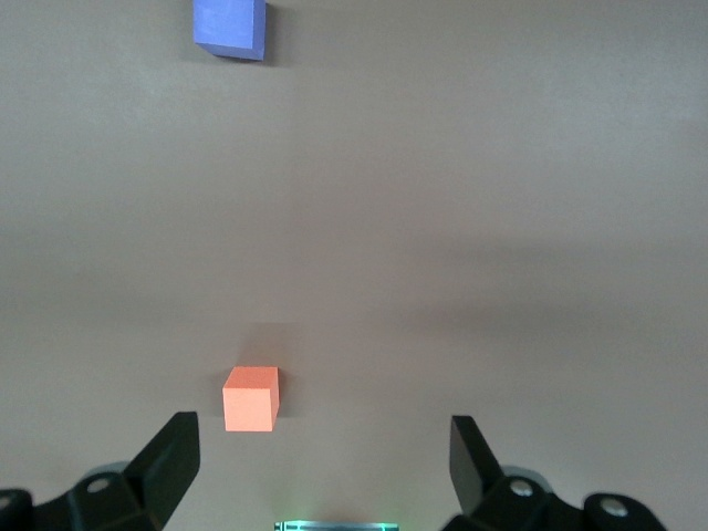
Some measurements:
Q1. gripper pushed 0.5 meters where it points... still short of the orange block @ (251, 398)?
A1. no

Q2. find the forward offset of the blue block @ (229, 27) from the fingertips along the gripper's axis
[m]
A2. approx. 0.295 meters

Q3. Is the blue block @ (229, 27) located on the left relative to the gripper in this image?
A3. yes

Q4. Looking at the image, does the orange block @ (251, 398) sit to the right of the end effector?
A4. no

